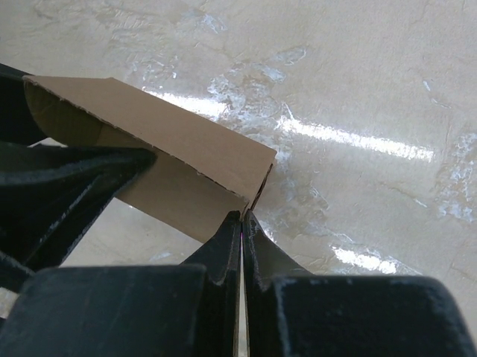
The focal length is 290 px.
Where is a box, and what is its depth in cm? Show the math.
Location: (209, 172)
Edge pixels: (27, 99), (254, 203)
Apparent size = √((254 − 27)² + (203 − 99)²) = 250 px
True size ≈ 11.2 cm
Distance from the camera = focal length × true size ÷ apparent size = 290 × 11.2 ÷ 250 = 13.0 cm
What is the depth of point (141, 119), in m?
0.145
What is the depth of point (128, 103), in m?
0.154
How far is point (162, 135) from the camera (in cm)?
13.8
